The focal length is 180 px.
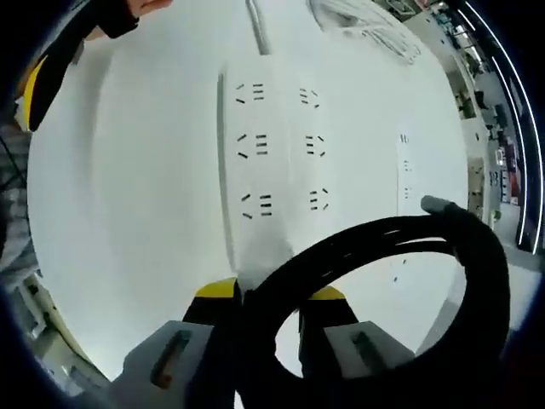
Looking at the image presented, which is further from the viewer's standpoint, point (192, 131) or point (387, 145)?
point (387, 145)

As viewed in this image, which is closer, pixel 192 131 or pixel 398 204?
pixel 192 131

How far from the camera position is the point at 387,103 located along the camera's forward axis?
196 millimetres

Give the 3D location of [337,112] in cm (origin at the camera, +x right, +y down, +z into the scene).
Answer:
(7.5, -10.2, 17.4)

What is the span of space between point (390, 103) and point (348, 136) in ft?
0.408

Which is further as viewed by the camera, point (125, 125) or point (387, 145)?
point (387, 145)

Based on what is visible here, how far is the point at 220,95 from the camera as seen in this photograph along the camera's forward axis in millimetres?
143

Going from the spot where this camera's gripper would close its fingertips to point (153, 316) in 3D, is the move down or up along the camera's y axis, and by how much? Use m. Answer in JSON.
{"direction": "down", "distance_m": 0.074}

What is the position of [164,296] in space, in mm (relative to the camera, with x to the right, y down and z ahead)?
(-111, 98, 146)

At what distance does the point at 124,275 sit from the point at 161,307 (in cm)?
5.3

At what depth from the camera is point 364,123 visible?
0.185 metres

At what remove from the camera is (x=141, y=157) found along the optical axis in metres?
0.130

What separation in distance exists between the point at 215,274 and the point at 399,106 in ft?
1.157

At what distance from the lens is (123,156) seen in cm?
12.4

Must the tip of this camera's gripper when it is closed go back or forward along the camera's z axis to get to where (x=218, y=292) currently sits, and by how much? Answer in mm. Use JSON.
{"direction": "back", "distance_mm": 42}

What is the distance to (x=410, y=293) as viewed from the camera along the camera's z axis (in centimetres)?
26.6

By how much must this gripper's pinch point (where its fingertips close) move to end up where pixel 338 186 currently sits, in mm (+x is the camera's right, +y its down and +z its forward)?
(59, -74, 50)

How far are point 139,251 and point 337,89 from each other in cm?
27.9

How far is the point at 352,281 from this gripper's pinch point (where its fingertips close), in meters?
0.131

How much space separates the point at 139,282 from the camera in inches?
5.43

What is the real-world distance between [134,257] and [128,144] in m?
0.111

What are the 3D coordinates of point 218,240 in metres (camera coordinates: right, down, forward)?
(-0.047, 0.033, 0.156)

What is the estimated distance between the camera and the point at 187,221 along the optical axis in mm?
147

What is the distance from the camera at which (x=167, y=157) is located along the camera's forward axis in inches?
5.40

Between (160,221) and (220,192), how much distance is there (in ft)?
0.204
